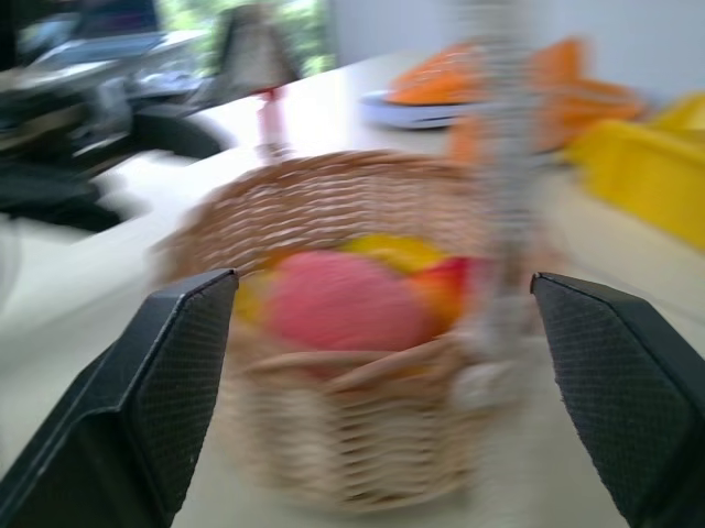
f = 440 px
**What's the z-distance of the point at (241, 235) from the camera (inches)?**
10.3

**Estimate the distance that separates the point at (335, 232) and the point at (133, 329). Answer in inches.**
9.7

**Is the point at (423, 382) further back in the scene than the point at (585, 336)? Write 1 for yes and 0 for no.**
1

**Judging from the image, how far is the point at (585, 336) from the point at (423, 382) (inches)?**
2.2

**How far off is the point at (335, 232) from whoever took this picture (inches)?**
12.2

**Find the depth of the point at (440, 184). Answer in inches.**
10.9

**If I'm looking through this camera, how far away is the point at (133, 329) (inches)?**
2.7

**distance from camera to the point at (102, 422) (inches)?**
2.2

